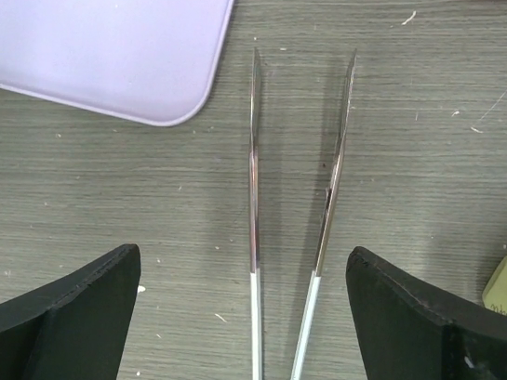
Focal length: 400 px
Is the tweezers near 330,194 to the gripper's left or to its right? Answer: Right, I think.
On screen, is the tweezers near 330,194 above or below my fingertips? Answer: In the shot, the tweezers near 330,194 is above the fingertips.
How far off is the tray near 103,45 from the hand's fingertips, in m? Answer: About 0.227m from the tray near 103,45.
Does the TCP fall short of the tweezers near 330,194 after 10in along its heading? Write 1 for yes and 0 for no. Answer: 0
